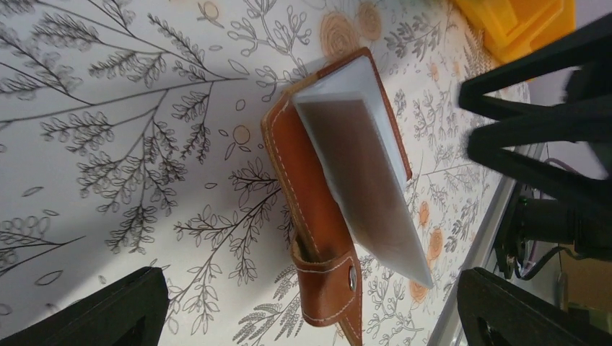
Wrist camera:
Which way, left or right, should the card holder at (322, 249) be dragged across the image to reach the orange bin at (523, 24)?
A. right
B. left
A
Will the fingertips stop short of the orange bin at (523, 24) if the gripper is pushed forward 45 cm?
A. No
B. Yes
A
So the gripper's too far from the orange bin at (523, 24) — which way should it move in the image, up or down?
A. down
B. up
B
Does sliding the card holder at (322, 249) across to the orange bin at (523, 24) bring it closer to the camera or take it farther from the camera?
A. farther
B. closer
A
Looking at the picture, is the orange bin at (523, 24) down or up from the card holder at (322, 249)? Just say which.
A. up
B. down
A
